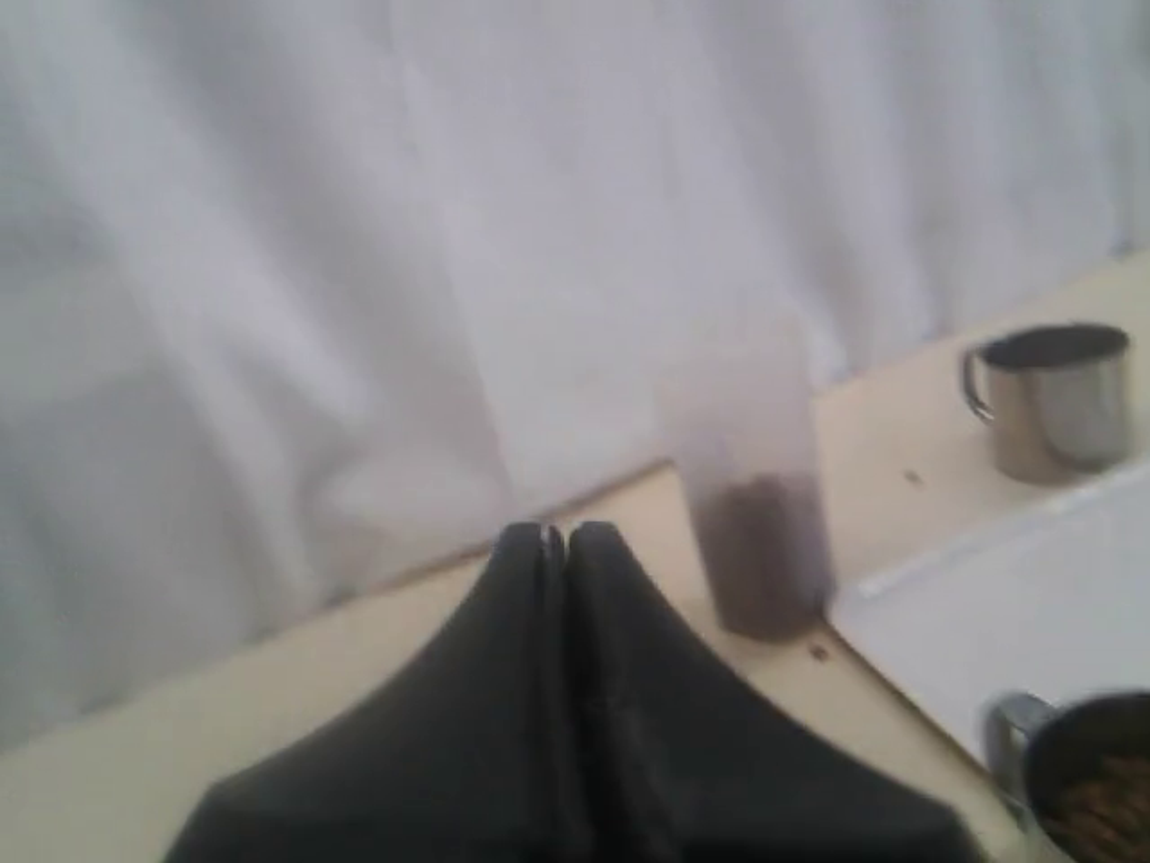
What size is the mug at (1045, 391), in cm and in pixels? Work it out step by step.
Actual size: about 9.9 cm
Edge pixels: (1045, 326), (1045, 482)
Apparent size = 482 - 326 = 156 px
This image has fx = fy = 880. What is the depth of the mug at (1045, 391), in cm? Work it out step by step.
Distance = focal length * actual size / apparent size = 880 * 9.9 / 156 = 55.8 cm
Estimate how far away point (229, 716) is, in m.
0.569
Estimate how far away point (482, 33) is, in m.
0.597
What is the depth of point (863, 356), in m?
0.792
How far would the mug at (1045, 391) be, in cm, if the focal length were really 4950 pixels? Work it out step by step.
Distance = focal length * actual size / apparent size = 4950 * 9.9 / 156 = 314.1 cm
